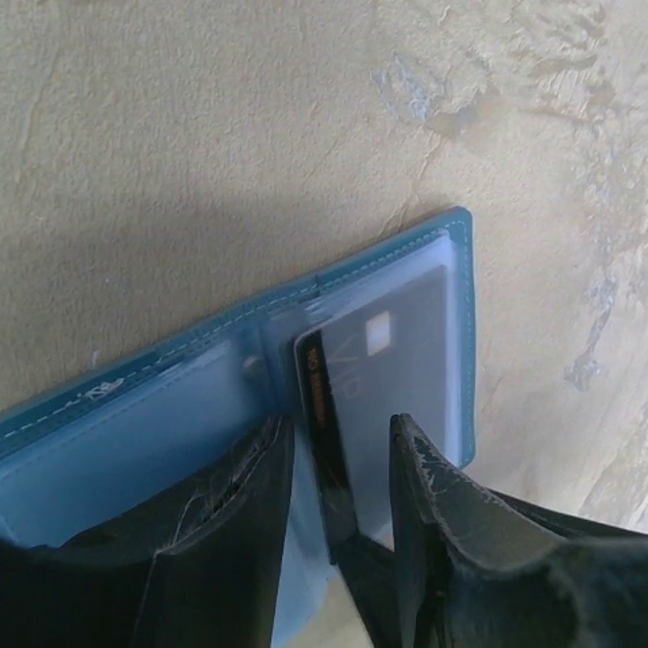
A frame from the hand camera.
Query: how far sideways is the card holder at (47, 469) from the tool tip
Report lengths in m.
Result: 0.057m left.
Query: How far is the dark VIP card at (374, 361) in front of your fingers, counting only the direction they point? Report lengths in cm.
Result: Approx. 2.7cm.
